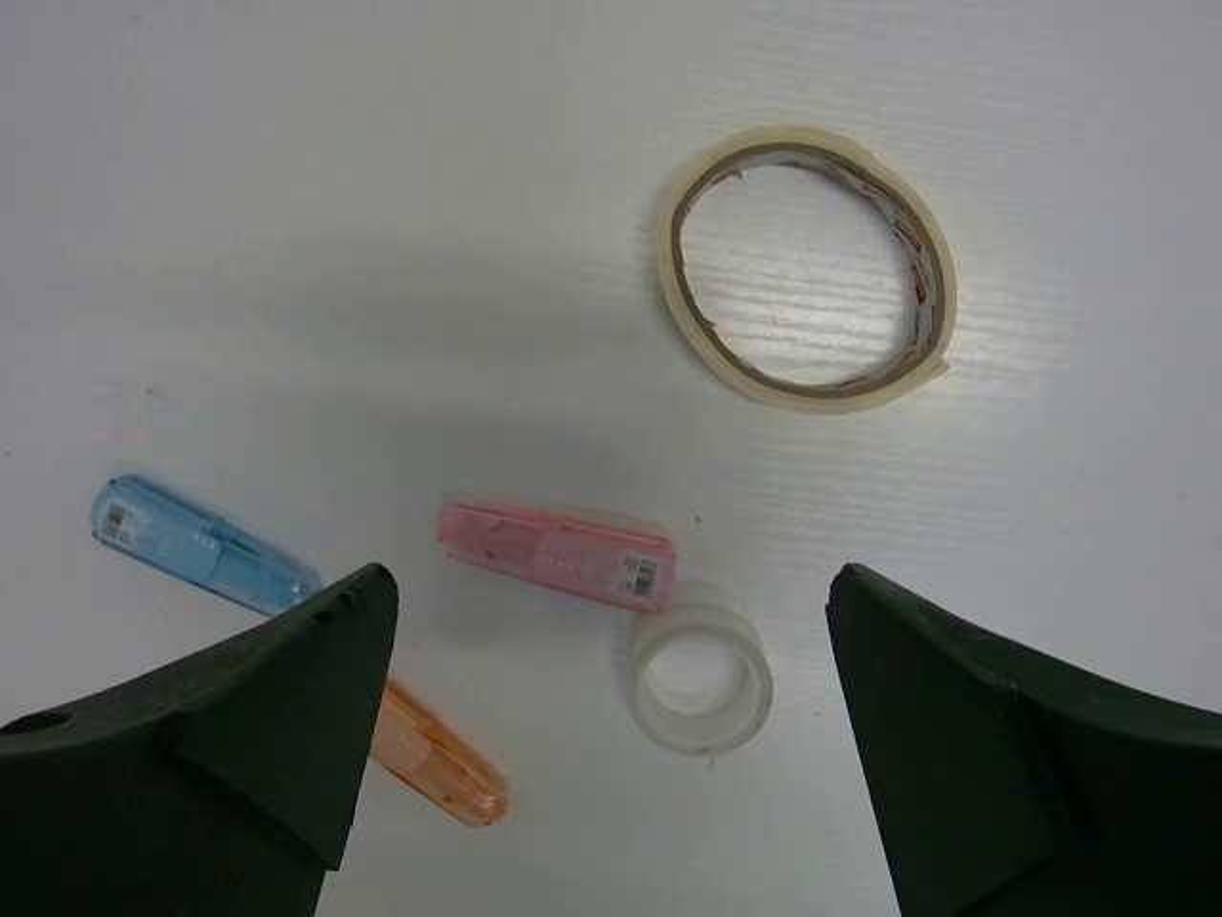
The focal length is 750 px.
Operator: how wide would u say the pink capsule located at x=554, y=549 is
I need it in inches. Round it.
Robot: 1 in
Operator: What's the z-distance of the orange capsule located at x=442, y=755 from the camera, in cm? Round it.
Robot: 28 cm
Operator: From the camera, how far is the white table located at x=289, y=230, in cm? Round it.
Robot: 25 cm
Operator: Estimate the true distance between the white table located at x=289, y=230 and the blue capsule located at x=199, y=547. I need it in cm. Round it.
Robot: 11 cm
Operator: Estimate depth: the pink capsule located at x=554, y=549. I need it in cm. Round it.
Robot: 25 cm
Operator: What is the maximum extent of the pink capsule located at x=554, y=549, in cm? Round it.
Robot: 8 cm
